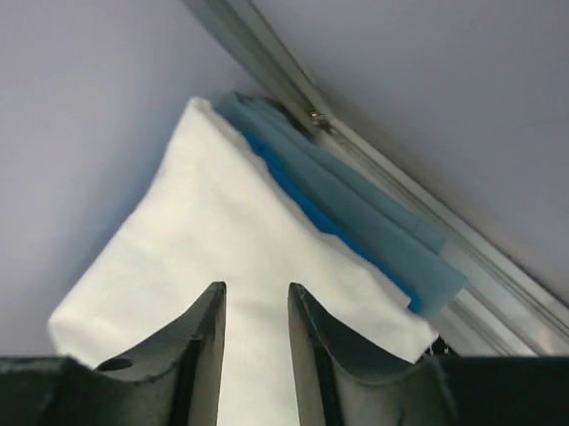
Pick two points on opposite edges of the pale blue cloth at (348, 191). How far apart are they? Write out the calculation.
Physical span: about 21.2 cm
Edges: (259, 100), (452, 298)
Span in pixels = sqrt((452 - 259)^2 + (298 - 100)^2) = 277 px
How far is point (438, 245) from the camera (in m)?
0.256
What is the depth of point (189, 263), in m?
0.259
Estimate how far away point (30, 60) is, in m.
0.207
